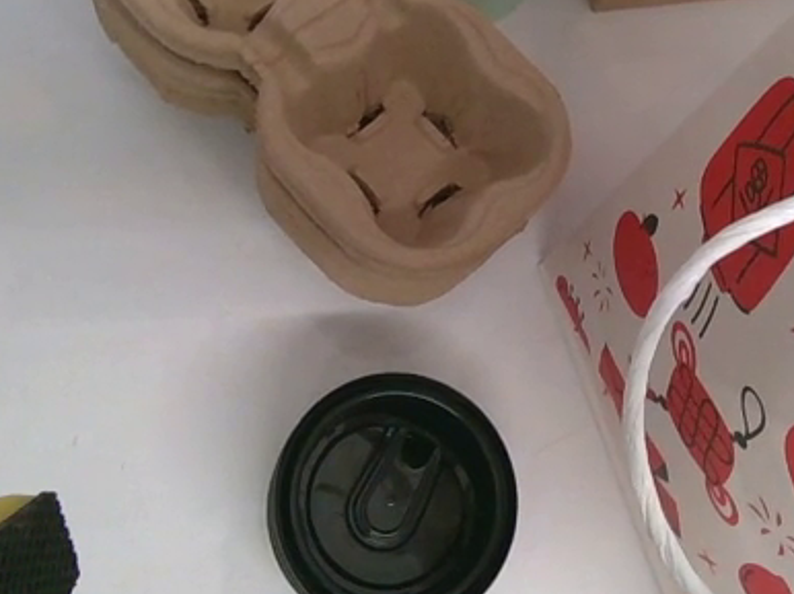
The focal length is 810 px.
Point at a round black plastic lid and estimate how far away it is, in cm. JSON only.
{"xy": [393, 502], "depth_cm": 30.5}
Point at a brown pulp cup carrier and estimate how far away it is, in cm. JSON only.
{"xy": [412, 132], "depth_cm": 34.3}
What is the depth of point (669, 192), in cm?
24.6
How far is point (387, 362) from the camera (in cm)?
36.0
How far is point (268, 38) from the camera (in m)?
0.30
